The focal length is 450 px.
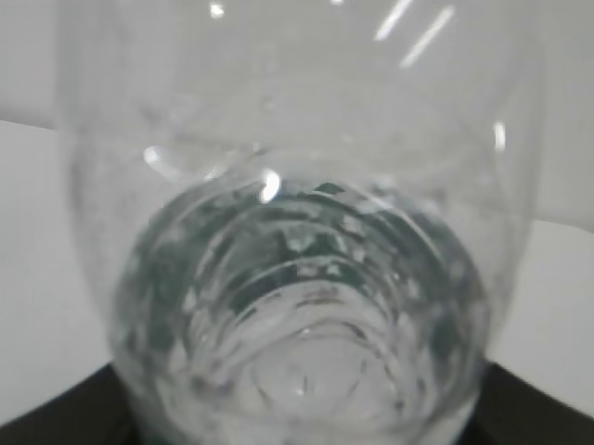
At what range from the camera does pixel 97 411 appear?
0.218ft

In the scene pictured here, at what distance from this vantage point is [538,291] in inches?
16.12

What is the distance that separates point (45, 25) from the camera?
1.624ft

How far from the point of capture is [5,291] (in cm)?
35.5

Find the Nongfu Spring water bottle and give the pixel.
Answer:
(297, 277)

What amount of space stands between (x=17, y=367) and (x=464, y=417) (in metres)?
0.322

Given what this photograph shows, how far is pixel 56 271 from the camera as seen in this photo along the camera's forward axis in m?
0.378

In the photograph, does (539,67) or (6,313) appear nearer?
(6,313)

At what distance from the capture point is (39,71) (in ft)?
1.749

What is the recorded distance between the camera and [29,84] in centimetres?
54.6

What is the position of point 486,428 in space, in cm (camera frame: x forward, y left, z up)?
(6.1, -2.5, -3.0)

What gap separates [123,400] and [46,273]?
355mm

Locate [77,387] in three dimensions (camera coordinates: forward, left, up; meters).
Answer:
(0.074, 0.036, -0.029)

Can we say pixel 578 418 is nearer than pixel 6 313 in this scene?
Yes

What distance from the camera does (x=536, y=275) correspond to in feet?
1.403

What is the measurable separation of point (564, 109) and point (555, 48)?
63mm

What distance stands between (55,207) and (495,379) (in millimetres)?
462

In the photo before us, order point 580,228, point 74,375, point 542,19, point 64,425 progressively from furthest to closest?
1. point 580,228
2. point 542,19
3. point 74,375
4. point 64,425
